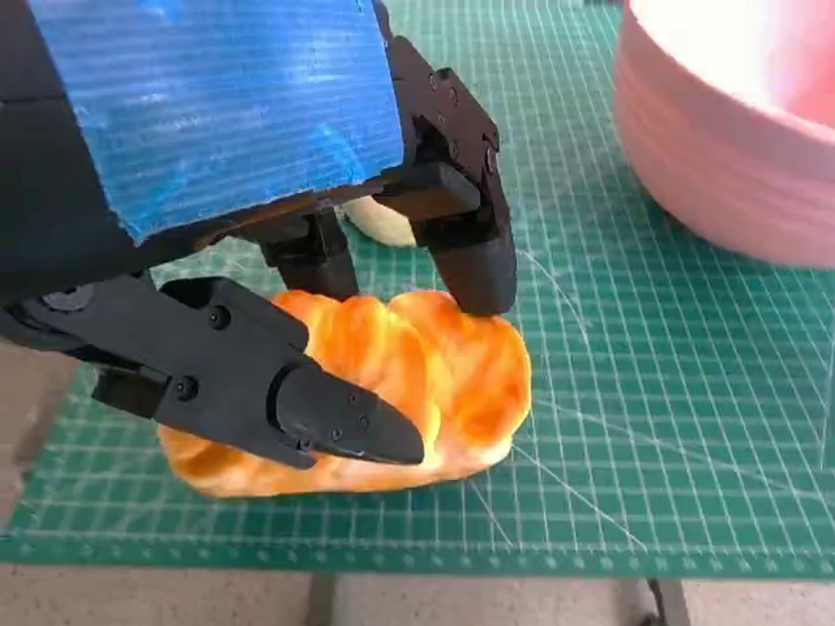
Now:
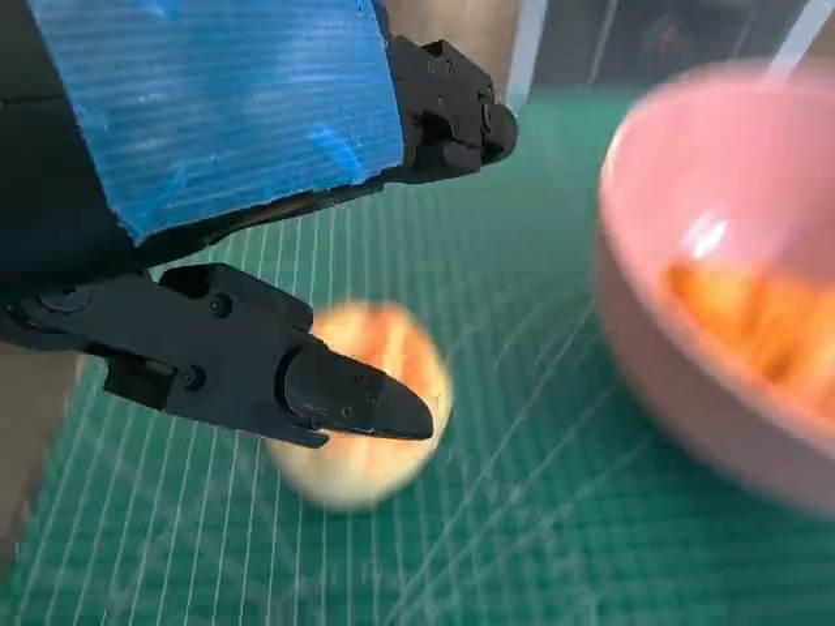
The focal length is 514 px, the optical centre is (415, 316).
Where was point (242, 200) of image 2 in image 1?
on the gripper
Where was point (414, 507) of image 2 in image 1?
hidden
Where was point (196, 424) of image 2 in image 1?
hidden
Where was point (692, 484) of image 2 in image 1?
[683, 263]
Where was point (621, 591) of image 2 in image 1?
[615, 320]
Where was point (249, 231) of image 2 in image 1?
hidden
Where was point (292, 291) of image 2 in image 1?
hidden
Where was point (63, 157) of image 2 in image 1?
on the gripper
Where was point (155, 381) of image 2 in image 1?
on the gripper
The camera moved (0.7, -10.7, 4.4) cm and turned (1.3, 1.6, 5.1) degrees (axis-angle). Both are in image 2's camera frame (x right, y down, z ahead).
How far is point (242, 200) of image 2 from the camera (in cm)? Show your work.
Same point in image 1: it moves with the camera, so can't triangulate
Estimated depth ≈ 6.0 cm
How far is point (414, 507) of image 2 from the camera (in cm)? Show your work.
Same point in image 1: hidden, so can't triangulate
Estimated depth ≈ 21.2 cm
